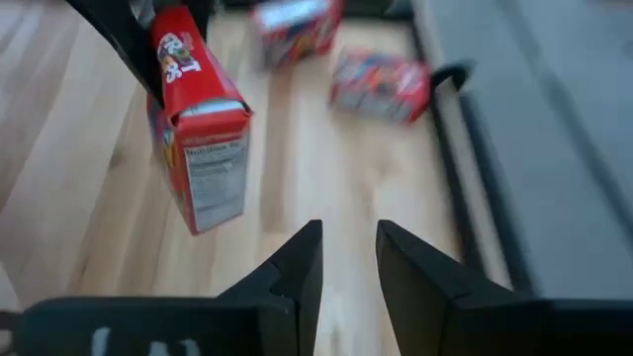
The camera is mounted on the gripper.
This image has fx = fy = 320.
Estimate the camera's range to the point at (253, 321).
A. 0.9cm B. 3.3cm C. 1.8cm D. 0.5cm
B. 3.3cm
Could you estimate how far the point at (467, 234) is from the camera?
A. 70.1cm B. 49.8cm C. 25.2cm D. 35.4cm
D. 35.4cm
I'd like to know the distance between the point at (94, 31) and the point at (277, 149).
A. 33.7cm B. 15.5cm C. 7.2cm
A. 33.7cm
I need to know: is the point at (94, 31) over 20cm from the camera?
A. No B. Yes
B. Yes
